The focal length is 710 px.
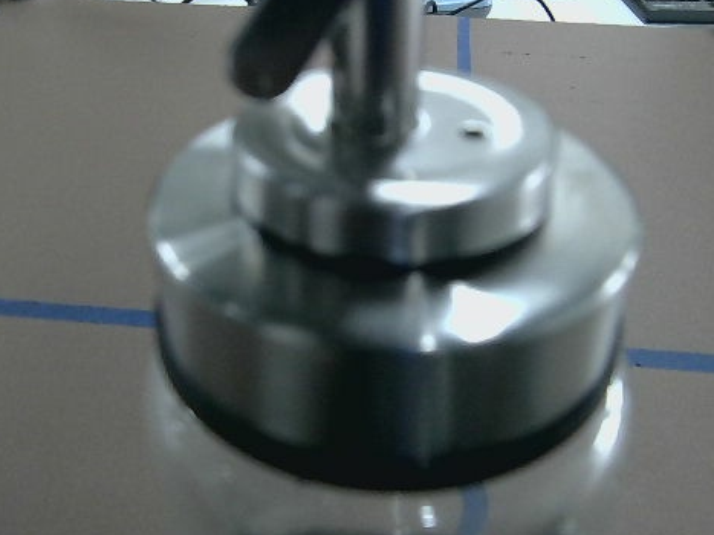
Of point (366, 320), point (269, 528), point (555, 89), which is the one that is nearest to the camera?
point (366, 320)

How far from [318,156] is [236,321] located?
0.019m

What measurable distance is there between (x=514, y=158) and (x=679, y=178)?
367mm

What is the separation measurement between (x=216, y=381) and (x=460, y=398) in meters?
0.026

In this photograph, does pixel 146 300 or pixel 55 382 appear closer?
pixel 55 382

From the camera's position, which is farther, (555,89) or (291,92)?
(555,89)

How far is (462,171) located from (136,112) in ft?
1.364

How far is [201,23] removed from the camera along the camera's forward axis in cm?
58.1

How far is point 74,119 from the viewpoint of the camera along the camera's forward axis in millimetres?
440

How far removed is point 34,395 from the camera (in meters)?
0.266

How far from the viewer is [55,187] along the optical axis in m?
0.379

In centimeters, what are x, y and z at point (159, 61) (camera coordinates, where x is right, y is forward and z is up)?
(-14.5, 51.5, 15.2)

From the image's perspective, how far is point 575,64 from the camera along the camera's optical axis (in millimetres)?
527

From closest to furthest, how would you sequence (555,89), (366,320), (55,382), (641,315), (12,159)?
1. (366,320)
2. (55,382)
3. (641,315)
4. (12,159)
5. (555,89)

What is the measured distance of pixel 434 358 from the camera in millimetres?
68

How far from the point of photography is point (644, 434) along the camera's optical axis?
0.256 m

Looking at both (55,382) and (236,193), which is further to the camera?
(55,382)

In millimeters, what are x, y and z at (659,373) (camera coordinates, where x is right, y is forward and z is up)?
(119, 280, -42)

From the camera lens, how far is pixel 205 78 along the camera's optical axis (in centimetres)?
49.2

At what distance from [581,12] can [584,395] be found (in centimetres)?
94.0

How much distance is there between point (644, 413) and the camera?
0.867 feet

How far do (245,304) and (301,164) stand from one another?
0.016 m

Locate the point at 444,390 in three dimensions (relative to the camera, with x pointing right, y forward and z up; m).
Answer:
(0.009, 0.070, -0.012)
